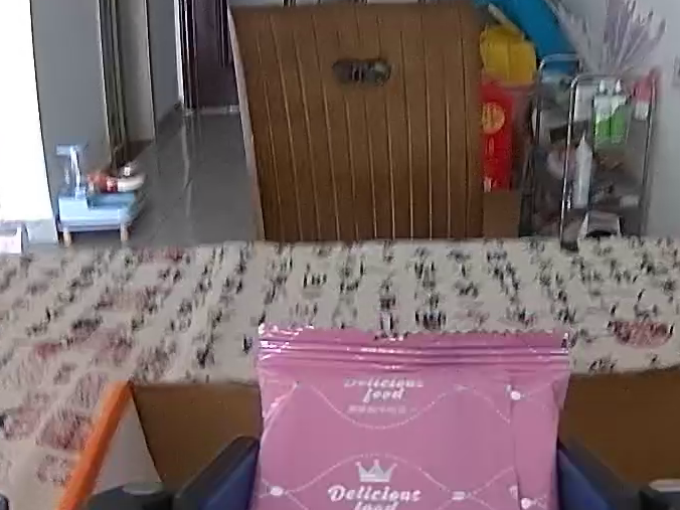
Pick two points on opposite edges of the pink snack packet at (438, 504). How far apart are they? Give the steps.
True size ≈ 5.3 cm
Edges: (251, 500), (558, 507)
Size in pixels = √((558 − 251)² + (507 − 500)²) = 307 px
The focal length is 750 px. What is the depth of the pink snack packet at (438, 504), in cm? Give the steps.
Distance from the camera = focal length × true size / size in pixels = 750 × 5.3 / 307 = 12.9 cm
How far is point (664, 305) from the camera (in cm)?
53.4
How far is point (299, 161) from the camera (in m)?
1.10
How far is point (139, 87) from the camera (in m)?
3.64
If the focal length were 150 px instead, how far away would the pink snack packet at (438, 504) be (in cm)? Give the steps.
Distance from the camera = focal length × true size / size in pixels = 150 × 5.3 / 307 = 2.6 cm
